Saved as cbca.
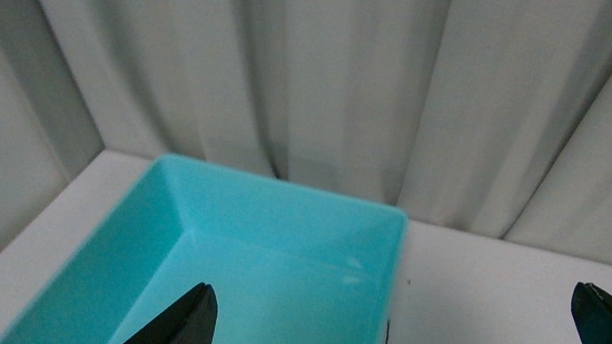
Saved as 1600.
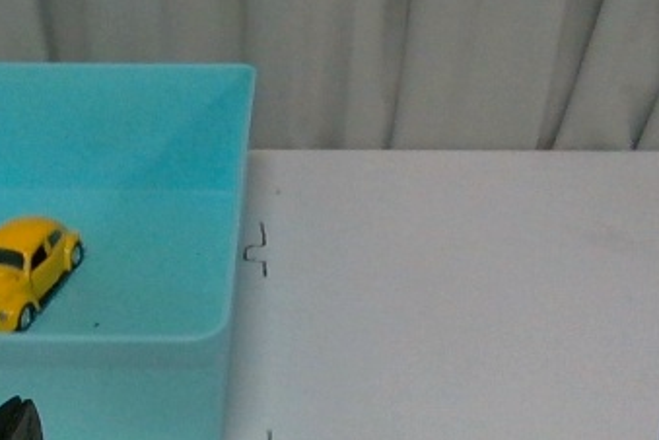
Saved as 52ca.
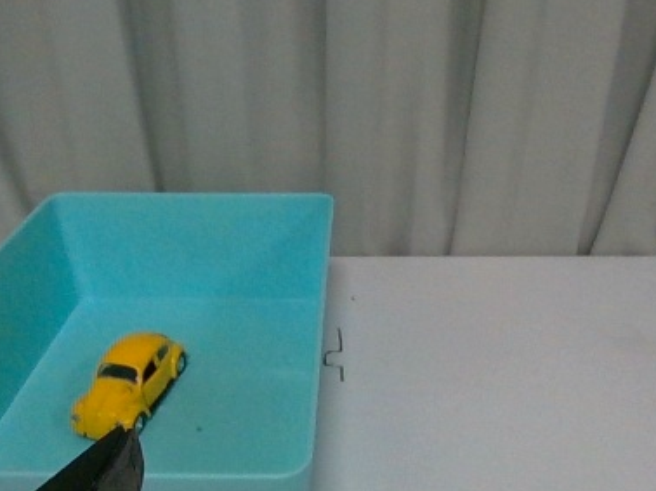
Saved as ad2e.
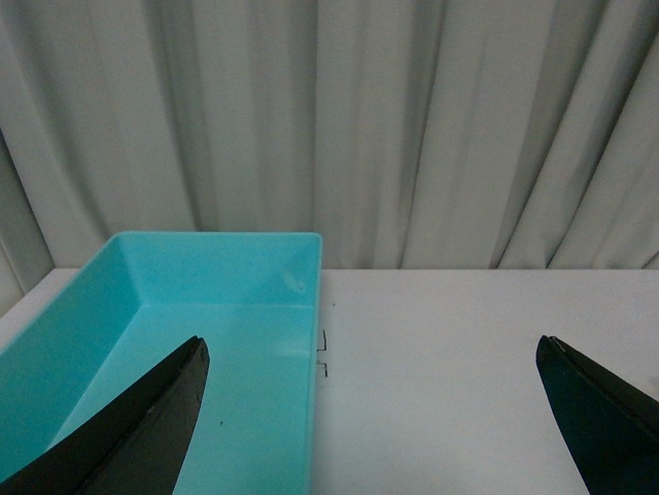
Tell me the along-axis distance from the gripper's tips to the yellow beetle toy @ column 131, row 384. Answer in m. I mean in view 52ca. 0.28 metres
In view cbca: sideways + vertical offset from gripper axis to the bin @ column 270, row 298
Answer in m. 0.08 metres left and 0.24 metres down
